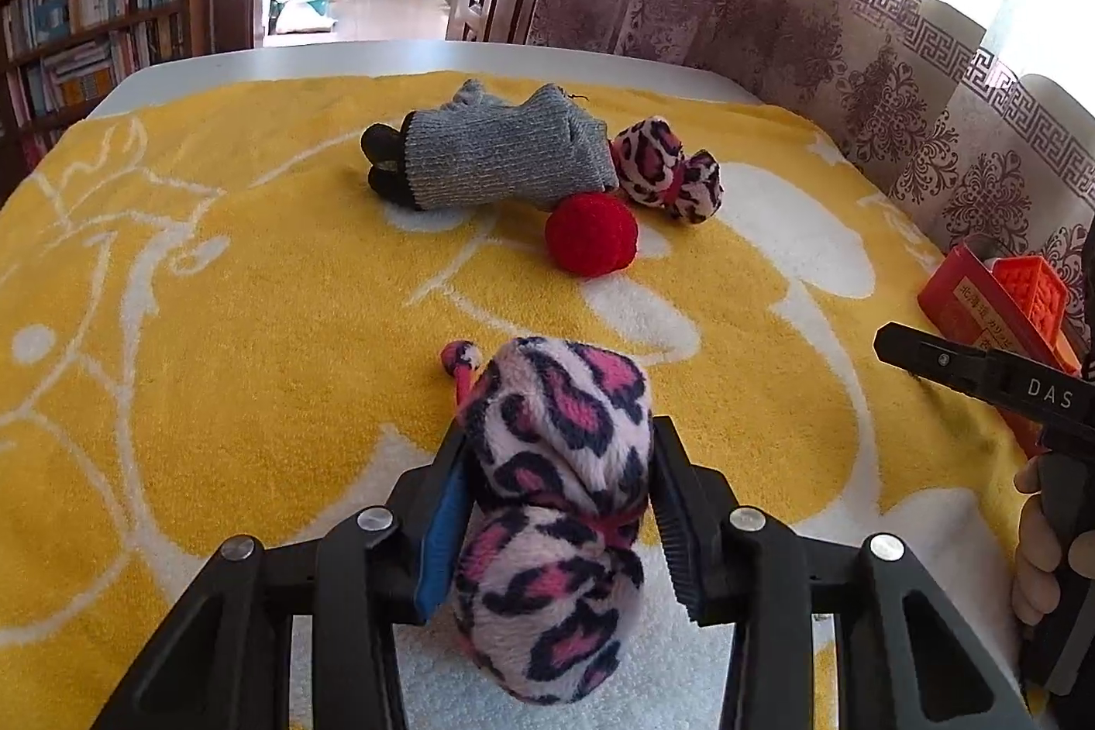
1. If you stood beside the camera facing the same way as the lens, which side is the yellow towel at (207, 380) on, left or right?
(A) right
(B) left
B
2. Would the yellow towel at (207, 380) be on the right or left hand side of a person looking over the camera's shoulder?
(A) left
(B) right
A
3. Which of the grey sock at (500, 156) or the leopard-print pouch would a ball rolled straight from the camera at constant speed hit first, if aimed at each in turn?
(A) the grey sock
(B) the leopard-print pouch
B
